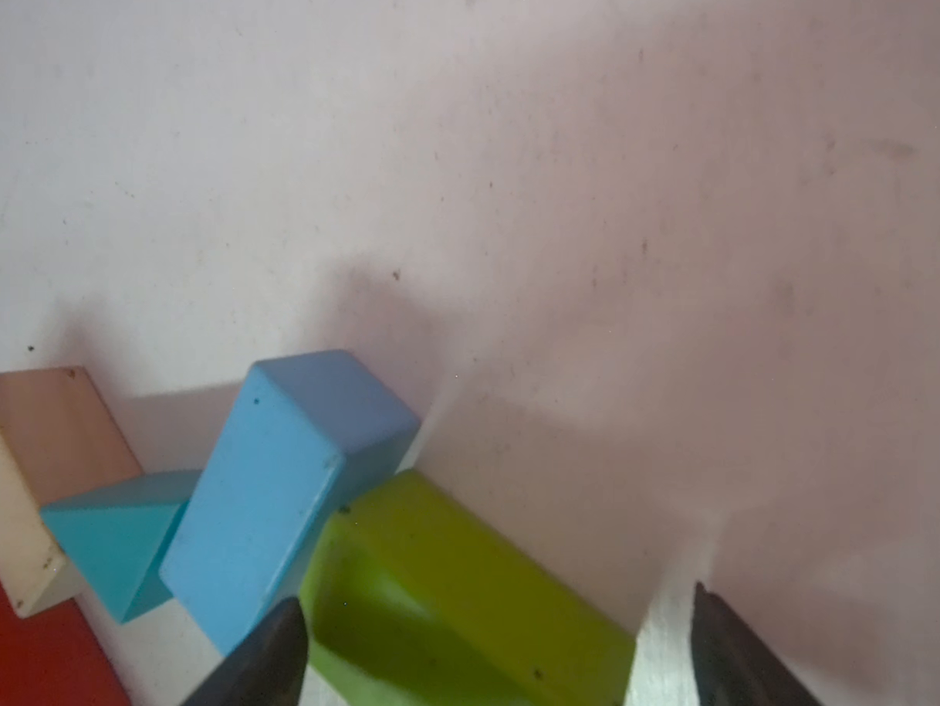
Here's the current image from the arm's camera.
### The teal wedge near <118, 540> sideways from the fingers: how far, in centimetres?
Close to 9.4cm to the left.

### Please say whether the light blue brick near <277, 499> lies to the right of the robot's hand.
no

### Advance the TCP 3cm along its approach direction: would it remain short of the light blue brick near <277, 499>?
no

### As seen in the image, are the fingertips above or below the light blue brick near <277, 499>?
The fingertips appear below the light blue brick near <277, 499> in the image.

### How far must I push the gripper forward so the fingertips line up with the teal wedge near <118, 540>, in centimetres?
Looks like 2.7cm.

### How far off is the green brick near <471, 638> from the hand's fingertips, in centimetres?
0.8cm.

